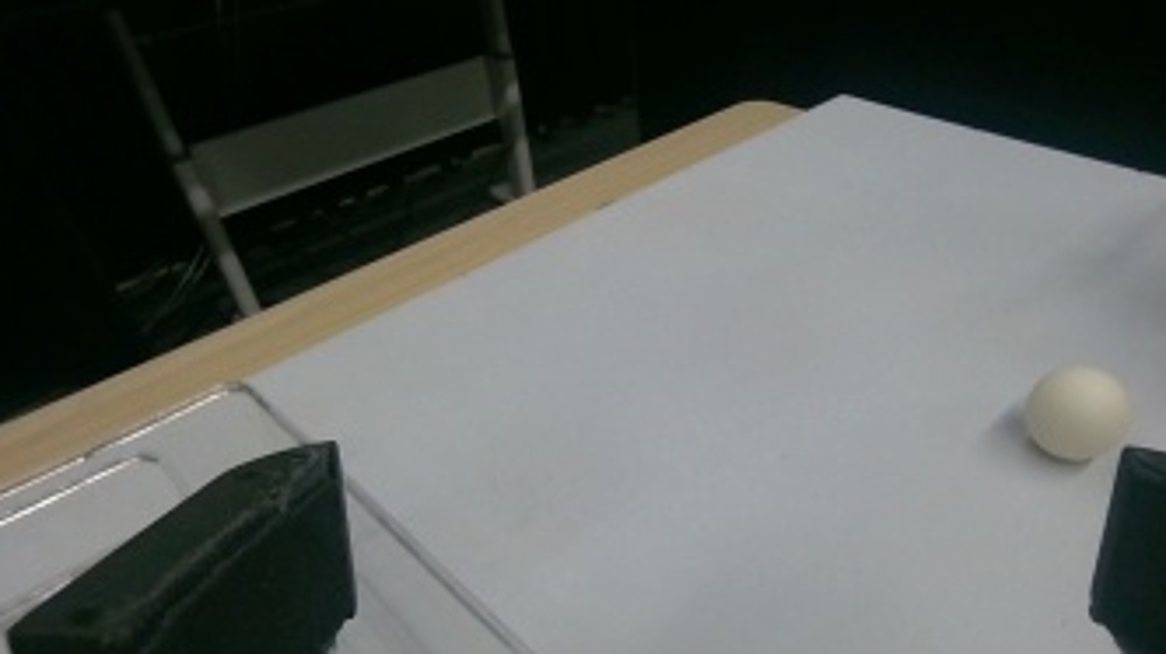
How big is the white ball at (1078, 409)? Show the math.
Physical size ≈ 3.8 cm
Endpoints: (1078, 368), (1078, 459)
Size in pixels = 459 - 368 = 91 px
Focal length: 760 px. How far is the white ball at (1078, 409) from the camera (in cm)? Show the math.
Distance = focal length · physical size / size in pixels = 760 · 3.8 / 91 = 31.7 cm
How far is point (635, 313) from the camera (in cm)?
44.3
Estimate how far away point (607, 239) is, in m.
0.508
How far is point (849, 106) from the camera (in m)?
0.656
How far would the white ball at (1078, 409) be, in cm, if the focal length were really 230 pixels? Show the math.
Distance = focal length · physical size / size in pixels = 230 · 3.8 / 91 = 9.6 cm
